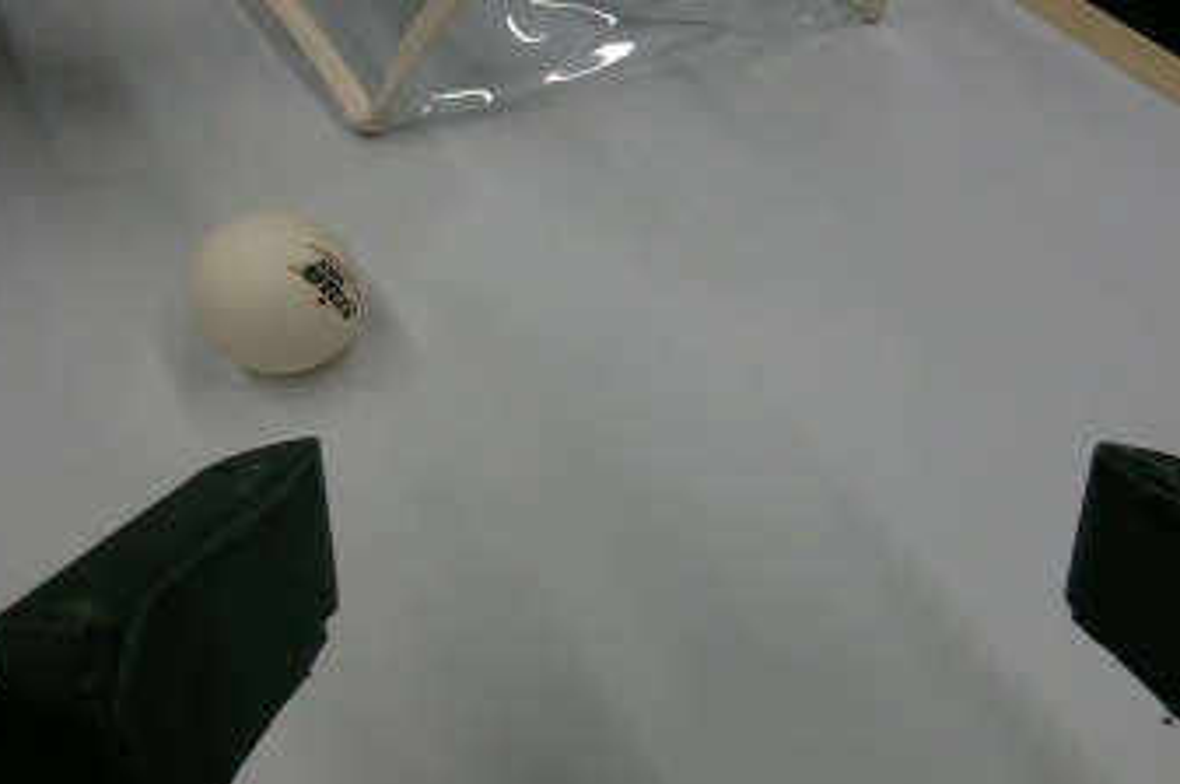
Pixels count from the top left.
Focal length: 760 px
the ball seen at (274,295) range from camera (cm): 17.2
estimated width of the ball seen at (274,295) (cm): 3.5
